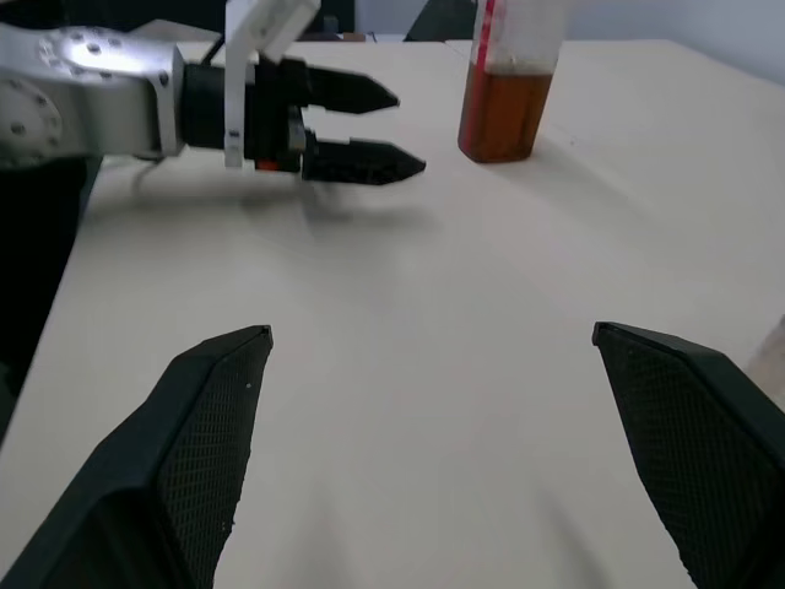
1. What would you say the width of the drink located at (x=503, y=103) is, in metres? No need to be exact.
Approximately 0.06 metres.
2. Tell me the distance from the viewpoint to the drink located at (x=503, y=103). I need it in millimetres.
Approximately 368 millimetres.
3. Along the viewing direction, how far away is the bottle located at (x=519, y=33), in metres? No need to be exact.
Approximately 0.33 metres.
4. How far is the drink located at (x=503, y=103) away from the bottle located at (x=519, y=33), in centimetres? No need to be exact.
Approximately 5 centimetres.
